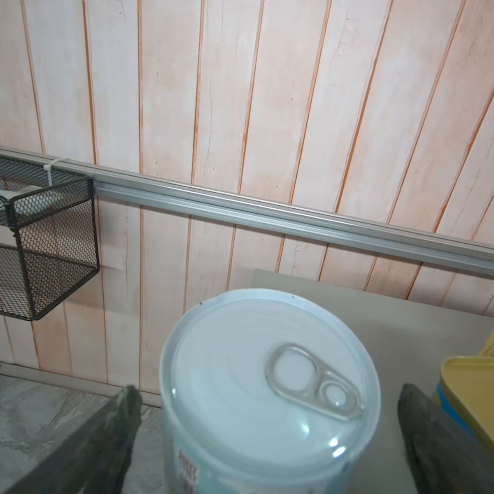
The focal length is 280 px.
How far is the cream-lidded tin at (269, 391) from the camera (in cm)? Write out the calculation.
Real span ~ 7.2 cm
Edge pixels: (161, 391), (380, 391)
Span in pixels = 380 - 161 = 219 px
Distance = focal length * real span / span in pixels = 280 * 7.2 / 219 = 9.2 cm
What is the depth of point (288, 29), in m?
0.32
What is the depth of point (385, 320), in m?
0.24
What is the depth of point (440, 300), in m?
0.42
